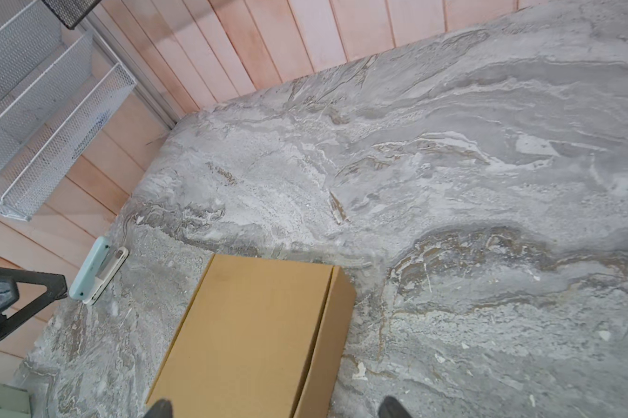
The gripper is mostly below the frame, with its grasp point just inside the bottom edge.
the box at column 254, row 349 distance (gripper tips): 161 mm
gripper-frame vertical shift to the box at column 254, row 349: 99 mm down
